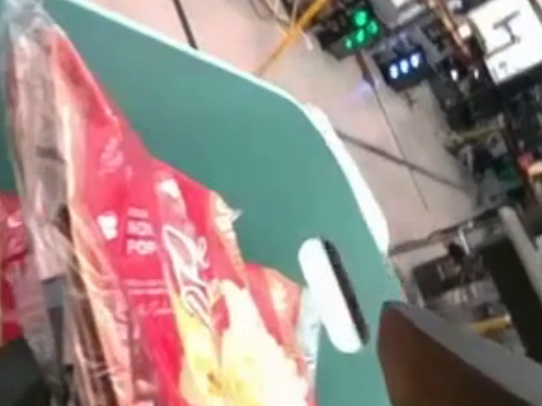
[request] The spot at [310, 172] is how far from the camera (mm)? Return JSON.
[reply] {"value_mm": 320}
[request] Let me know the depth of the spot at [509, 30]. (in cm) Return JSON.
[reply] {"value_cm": 483.9}
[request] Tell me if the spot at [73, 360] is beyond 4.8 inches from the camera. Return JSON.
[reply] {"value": false}
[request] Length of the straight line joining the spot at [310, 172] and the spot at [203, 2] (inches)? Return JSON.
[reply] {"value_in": 103.4}
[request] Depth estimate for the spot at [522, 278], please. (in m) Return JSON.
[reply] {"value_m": 0.946}
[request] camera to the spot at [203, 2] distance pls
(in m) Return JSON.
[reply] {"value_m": 2.768}
